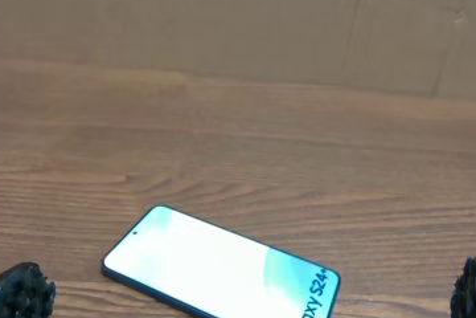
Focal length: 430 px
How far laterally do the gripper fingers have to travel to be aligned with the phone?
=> left 0.012 m
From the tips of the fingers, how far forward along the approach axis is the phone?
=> 0.147 m
